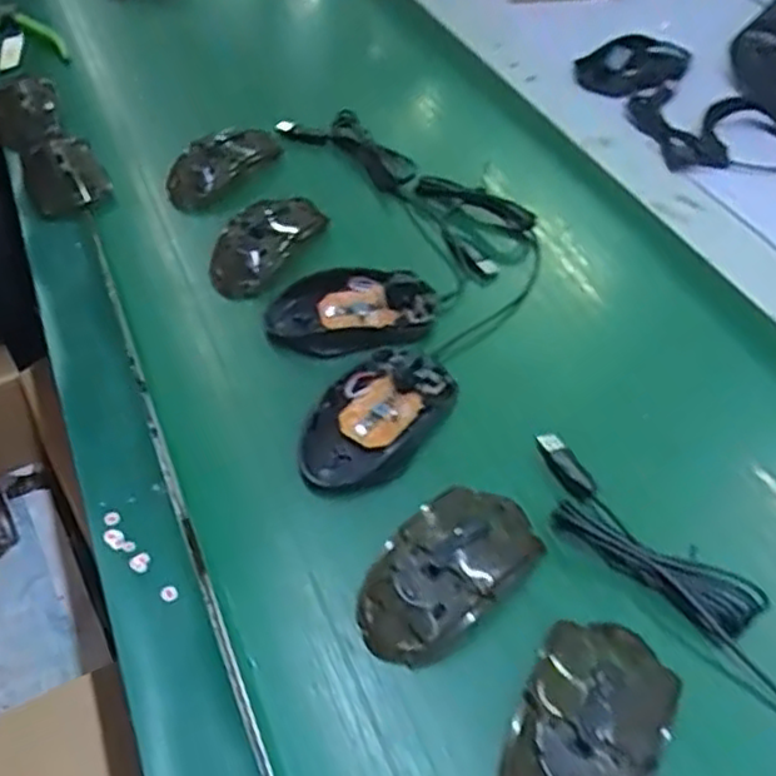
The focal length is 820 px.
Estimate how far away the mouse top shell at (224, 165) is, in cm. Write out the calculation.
Edges: (171, 203), (272, 131)
Physical size ~ 10.2 cm
Size in the image = sqrt((272 - 171)**2 + (203 - 131)**2) = 124 px
Distance = focal length * physical size / size in the image = 820 * 10.2 / 124 = 67.5 cm
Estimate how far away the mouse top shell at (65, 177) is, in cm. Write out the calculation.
Edges: (44, 139), (80, 211)
Physical size ~ 6.6 cm
Size in the image = sqrt((80 - 44)**2 + (211 - 139)**2) = 80 px
Distance = focal length * physical size / size in the image = 820 * 6.6 / 80 = 67.7 cm
